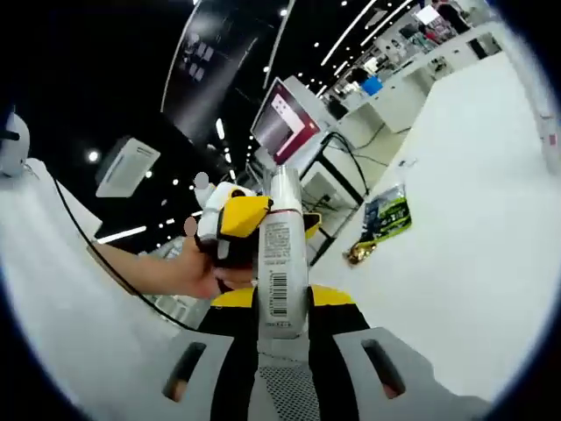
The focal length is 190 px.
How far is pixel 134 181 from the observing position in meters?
2.154

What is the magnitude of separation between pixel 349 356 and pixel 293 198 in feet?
0.329

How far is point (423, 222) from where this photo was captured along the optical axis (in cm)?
23.1

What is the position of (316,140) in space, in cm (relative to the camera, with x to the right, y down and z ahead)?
(10.3, -19.7, 52.2)

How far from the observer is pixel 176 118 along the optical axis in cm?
68.9

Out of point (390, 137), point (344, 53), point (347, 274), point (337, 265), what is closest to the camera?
point (347, 274)

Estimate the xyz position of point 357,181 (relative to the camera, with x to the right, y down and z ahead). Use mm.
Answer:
(865, -288, 2004)

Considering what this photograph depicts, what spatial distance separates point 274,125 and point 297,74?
198.02 inches

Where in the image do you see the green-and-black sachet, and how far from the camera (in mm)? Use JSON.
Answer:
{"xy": [387, 216], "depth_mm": 320}

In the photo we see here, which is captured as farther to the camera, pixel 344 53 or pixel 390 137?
pixel 344 53

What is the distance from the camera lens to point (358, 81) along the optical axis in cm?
363.8

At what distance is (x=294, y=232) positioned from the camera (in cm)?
11.5

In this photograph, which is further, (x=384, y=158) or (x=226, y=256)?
(x=384, y=158)

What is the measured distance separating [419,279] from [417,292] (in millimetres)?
19

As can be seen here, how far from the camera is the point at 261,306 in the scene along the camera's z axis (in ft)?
0.307

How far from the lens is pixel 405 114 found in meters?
2.004

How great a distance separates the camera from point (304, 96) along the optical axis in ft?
13.404

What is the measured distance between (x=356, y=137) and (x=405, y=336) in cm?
367.3
